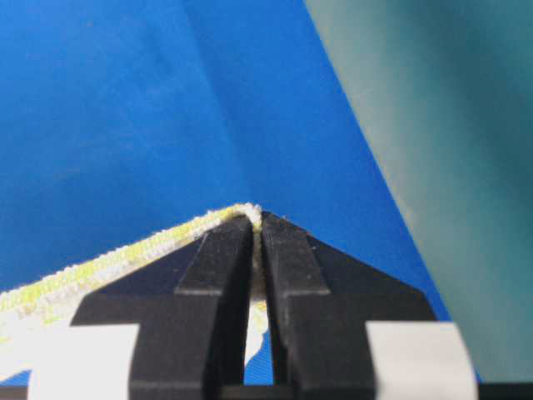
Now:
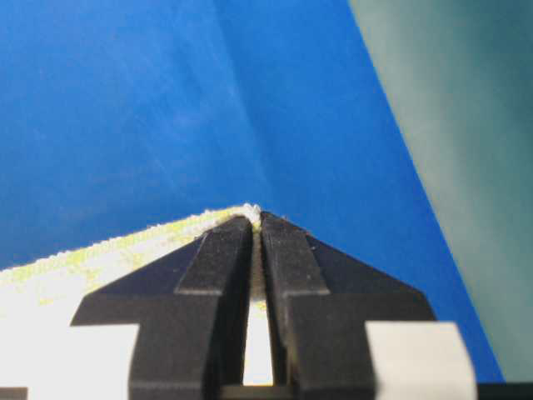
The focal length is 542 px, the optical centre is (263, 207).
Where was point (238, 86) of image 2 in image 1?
[201, 63]
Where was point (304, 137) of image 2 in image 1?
[260, 106]
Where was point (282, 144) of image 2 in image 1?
[241, 112]
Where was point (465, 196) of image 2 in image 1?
[404, 154]
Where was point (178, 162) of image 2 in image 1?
[149, 128]
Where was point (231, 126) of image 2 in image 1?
[195, 97]
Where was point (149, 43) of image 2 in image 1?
[122, 28]
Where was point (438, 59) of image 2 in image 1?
[379, 38]
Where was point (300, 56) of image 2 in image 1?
[256, 37]
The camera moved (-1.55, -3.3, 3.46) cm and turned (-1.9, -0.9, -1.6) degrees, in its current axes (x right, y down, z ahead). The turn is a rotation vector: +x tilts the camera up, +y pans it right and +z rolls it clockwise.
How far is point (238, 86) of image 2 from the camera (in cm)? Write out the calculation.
Match in image 1: (201, 63)
Lens distortion: small
With the camera's turn undone = (201, 63) rotated by (1.9, 0.9, 1.6) degrees = (213, 42)
Shift in y = 42 - 86 = -44 px
Pixels from centre = 42 - 207 = -165 px
Depth = (focal length * move down - pixels from centre * move ahead) / shift = (542 * (-3.3) - (-165) * 3.46) / (-44) = (-1788.6 - (-570.9)) / (-44) = -1217.7 / (-44) = 27.7 cm
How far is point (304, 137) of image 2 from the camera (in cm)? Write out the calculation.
Match in image 1: (260, 106)
Lens distortion: small
With the camera's turn undone = (260, 106) rotated by (1.9, 0.9, 1.6) degrees = (272, 87)
Shift in y = 87 - 137 = -50 px
Pixels from centre = 87 - 207 = -120 px
Depth = (focal length * move down - pixels from centre * move ahead) / shift = (542 * (-3.3) - (-120) * 3.46) / (-50) = (-1788.6 - (-415.2)) / (-50) = -1373.4 / (-50) = 27.5 cm
